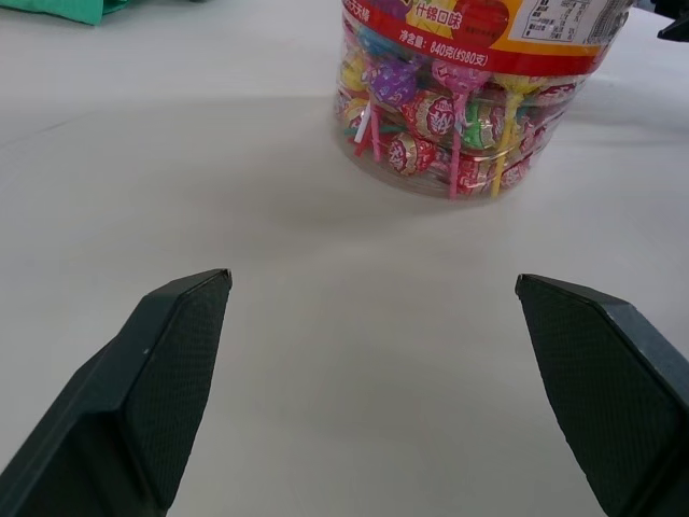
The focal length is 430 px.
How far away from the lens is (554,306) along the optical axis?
0.087m

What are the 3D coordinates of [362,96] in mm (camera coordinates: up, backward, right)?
(91, -236, 13)

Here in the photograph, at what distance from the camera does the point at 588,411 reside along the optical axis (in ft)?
0.242

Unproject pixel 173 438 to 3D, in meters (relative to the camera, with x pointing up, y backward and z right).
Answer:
(-0.029, -0.069, -0.027)

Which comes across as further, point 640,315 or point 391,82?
point 391,82

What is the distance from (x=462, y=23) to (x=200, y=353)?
0.172 m

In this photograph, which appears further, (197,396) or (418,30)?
(418,30)

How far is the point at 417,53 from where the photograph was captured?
7.73 inches

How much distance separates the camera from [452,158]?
227 millimetres

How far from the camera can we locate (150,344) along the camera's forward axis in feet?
0.209

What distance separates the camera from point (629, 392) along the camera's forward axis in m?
0.065

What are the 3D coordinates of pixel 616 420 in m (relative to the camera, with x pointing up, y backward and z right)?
(-0.025, -0.067, 0.044)

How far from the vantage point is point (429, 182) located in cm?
24.3

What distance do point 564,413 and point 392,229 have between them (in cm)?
16.1

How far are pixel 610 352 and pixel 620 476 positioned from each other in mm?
19

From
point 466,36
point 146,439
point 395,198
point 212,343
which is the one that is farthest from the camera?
point 395,198

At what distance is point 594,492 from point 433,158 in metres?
0.185

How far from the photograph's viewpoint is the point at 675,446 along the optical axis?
5.7 cm

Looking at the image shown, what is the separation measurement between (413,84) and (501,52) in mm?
43

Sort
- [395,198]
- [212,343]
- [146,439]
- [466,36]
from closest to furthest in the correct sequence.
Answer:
[146,439] < [212,343] < [466,36] < [395,198]

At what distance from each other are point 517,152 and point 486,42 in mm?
65

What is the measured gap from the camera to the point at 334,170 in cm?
26.1

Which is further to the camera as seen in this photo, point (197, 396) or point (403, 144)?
point (403, 144)
